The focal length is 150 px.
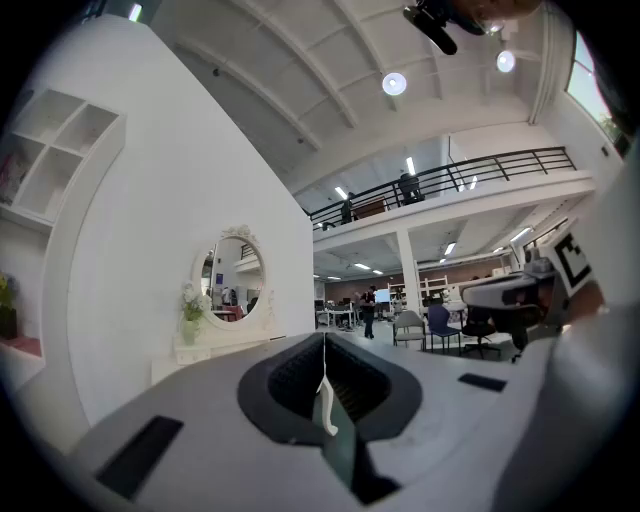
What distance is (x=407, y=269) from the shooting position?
2.674 metres

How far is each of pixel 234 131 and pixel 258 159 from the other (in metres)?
0.351

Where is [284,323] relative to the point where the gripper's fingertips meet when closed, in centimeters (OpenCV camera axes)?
(-32.8, 51.7, 109.0)

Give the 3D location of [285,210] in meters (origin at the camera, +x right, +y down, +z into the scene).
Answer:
(-0.373, -0.475, 1.474)

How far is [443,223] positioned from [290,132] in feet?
16.053

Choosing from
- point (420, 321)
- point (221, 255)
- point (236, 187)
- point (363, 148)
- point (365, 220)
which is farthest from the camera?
point (363, 148)

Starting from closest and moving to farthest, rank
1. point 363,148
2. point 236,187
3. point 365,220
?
point 236,187 < point 365,220 < point 363,148

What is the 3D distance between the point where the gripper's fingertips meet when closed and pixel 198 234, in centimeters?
98.6

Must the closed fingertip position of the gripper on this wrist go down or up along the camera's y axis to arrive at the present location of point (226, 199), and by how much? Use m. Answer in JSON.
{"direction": "up", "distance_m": 0.459}

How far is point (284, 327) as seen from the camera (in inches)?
46.68

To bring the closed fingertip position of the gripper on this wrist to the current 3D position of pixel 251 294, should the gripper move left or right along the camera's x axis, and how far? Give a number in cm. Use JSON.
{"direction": "left", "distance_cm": 51.8}

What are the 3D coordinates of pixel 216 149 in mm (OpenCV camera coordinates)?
(-806, -822, 860)

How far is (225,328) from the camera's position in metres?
0.773

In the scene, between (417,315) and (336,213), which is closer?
(417,315)

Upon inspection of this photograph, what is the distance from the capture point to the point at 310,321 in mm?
1505

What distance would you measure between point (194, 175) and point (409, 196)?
12.973ft

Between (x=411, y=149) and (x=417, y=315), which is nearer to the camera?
(x=417, y=315)

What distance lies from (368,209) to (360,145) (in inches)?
86.77

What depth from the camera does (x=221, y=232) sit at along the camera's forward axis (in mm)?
865

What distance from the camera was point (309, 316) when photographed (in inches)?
59.18

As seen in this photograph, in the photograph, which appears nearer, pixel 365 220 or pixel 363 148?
pixel 365 220

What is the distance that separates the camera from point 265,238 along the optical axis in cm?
118.3

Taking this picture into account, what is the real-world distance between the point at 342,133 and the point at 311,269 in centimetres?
496.9

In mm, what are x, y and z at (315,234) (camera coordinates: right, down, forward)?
(-184, -628, 4171)

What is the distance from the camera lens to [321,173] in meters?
4.572

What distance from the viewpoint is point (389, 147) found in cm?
350.1

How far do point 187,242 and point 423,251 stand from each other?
545.0cm
